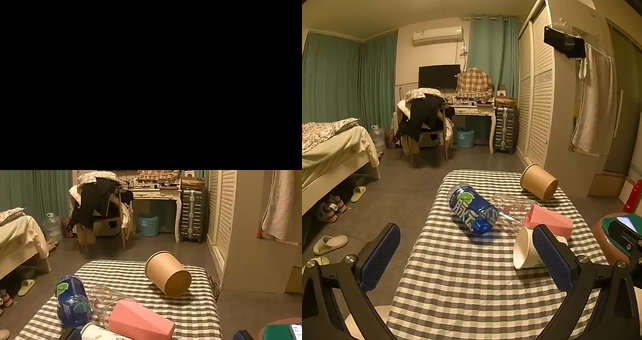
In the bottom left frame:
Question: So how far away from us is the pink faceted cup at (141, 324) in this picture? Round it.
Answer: around 0.27 meters

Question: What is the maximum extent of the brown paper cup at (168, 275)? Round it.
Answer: around 0.12 meters

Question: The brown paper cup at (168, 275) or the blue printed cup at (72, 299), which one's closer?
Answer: the blue printed cup

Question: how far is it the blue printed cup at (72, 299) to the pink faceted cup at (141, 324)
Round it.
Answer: around 0.14 meters

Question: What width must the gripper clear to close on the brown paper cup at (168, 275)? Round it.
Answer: around 0.08 meters

